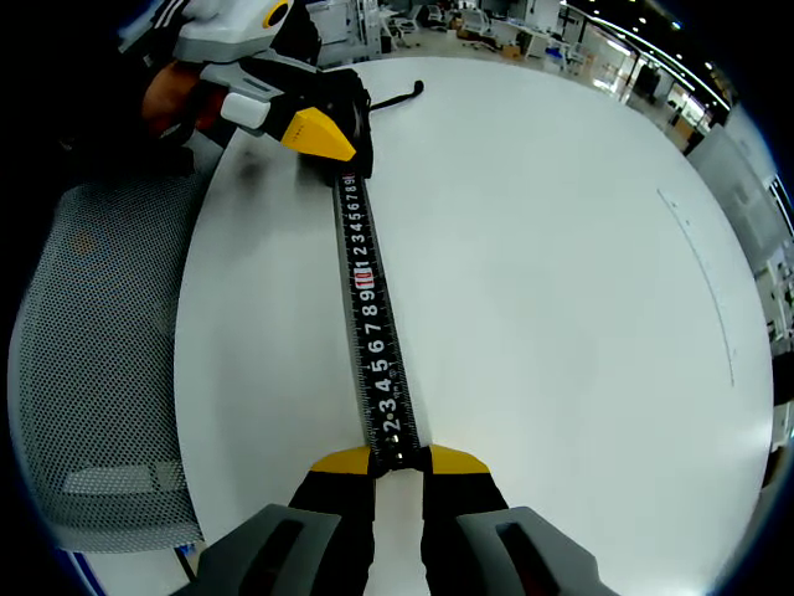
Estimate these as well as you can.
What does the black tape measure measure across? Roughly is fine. 2 cm.
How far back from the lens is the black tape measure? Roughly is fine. 12 cm.
